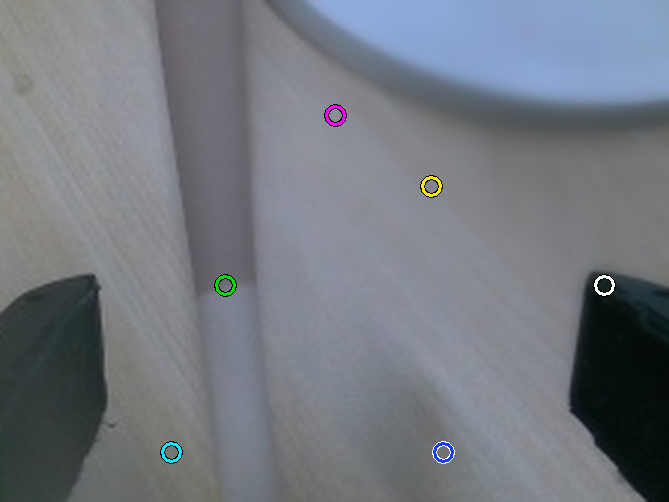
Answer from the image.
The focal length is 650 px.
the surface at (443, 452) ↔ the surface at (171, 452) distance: 2.5 inches
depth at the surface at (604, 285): 3.7 inches
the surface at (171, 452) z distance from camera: 5.8 inches
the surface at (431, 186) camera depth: 6.8 inches
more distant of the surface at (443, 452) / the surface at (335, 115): the surface at (335, 115)
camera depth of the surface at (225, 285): 6.3 inches
